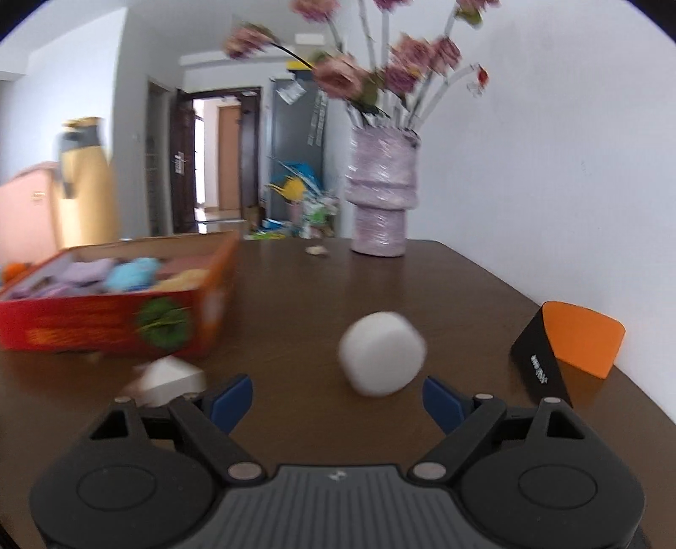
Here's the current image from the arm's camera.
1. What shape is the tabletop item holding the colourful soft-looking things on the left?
A rectangular open box
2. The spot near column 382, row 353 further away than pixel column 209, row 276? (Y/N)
N
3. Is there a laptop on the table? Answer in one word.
No
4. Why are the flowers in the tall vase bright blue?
The flowers in the vase are actually pink, not bright blue.
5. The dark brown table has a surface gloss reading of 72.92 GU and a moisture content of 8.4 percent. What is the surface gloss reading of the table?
72.92 GU
